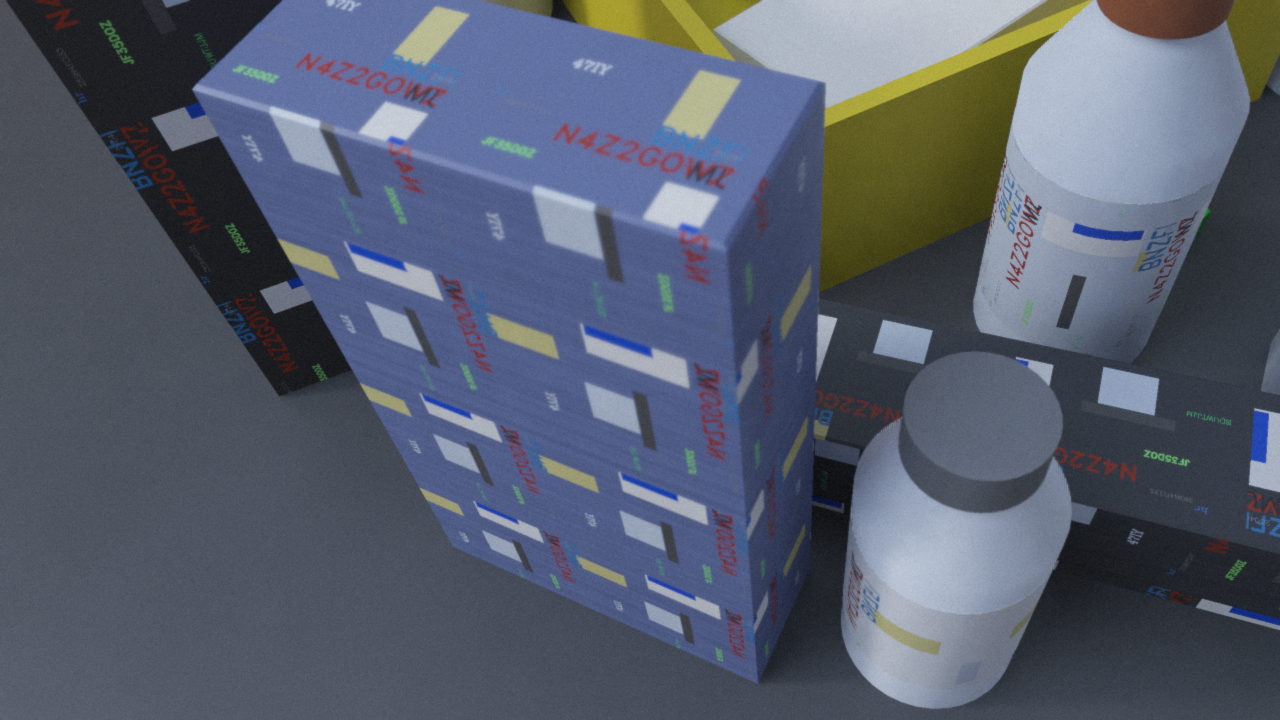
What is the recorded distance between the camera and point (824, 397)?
0.298 meters

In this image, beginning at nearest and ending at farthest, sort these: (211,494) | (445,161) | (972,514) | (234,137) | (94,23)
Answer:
(445,161) → (234,137) → (972,514) → (94,23) → (211,494)

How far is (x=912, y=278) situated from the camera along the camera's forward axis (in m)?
0.369

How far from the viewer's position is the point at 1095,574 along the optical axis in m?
0.297

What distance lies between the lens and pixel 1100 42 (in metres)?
0.260

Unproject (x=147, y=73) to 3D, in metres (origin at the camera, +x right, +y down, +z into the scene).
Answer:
(-0.121, -0.070, 0.265)

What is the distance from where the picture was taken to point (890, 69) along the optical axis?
0.381 m

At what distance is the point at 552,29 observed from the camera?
7.17 inches

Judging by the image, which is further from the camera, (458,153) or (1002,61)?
(1002,61)

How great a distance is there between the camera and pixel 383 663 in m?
0.310

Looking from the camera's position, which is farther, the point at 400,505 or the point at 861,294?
the point at 861,294

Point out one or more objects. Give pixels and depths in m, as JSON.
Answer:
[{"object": "bottle", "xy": [954, 530], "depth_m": 0.218}]

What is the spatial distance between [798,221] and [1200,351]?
0.220 meters

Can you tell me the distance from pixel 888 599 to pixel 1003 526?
0.125 feet

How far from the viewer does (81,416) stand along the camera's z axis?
1.230 ft

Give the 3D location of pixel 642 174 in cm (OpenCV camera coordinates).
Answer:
(0.0, -2.7, 16.0)

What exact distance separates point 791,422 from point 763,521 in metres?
0.023

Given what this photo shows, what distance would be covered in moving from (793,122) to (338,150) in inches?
2.92
